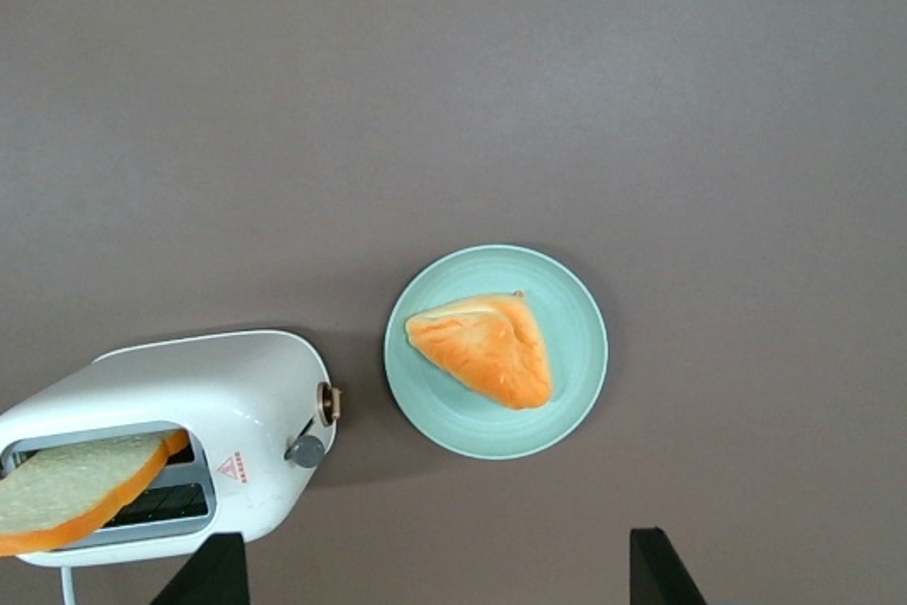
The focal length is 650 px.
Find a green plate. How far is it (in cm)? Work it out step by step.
Pixel: (580, 354)
Edge pixels: (384, 352), (608, 352)
Size in the image = 608 - 384 = 224 px
Physical size: about 20.3 cm
Distance = focal length * physical size / size in the image = 650 * 20.3 / 224 = 58.9 cm
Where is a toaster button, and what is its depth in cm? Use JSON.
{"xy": [304, 446], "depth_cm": 46.9}
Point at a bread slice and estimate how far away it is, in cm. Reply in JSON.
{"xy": [65, 494], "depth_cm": 41.5}
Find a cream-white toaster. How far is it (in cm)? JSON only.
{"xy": [159, 386], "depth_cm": 46.4}
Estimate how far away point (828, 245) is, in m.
0.585
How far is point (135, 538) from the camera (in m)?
0.475
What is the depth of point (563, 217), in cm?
58.1
